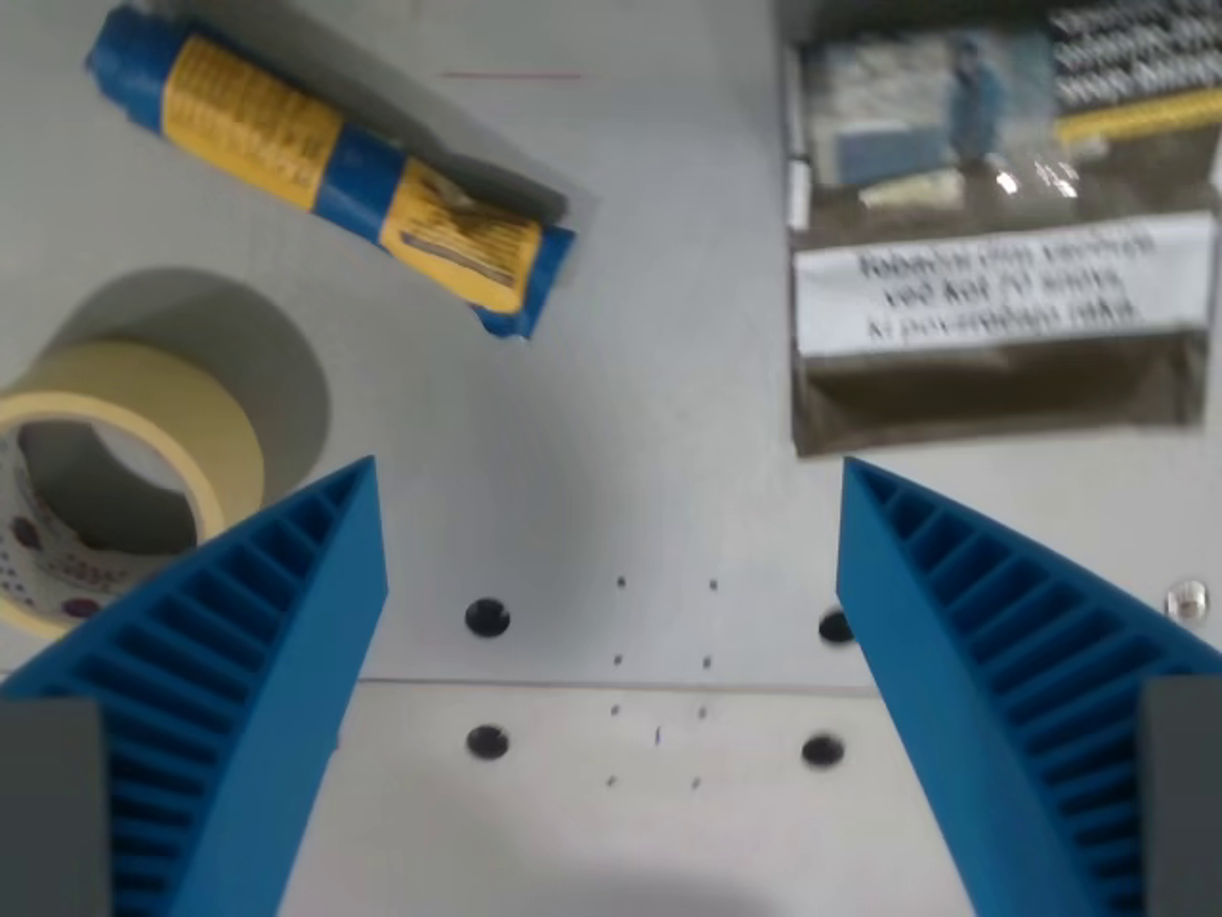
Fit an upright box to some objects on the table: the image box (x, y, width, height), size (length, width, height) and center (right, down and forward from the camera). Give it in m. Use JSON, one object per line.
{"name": "blue and yellow tube", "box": [88, 8, 485, 330], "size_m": [0.148, 0.035, 0.034], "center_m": [-0.084, -0.091, 0.366]}

